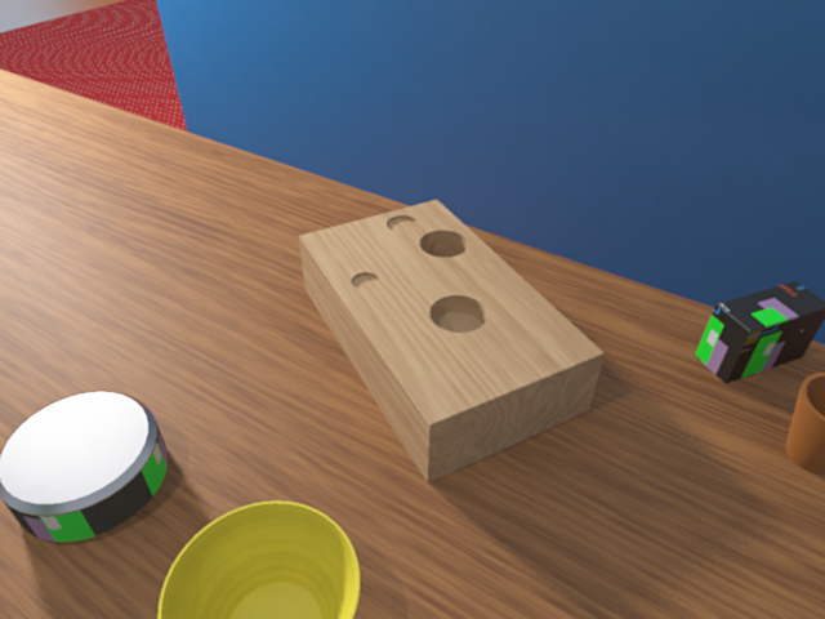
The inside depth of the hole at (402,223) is 3mm.
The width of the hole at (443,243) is 37mm.
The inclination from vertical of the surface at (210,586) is 28 degrees.
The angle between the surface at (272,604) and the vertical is 90 degrees.
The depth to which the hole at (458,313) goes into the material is 15mm.
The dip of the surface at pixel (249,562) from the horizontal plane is 60 degrees.
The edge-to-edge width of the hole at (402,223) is 26mm.
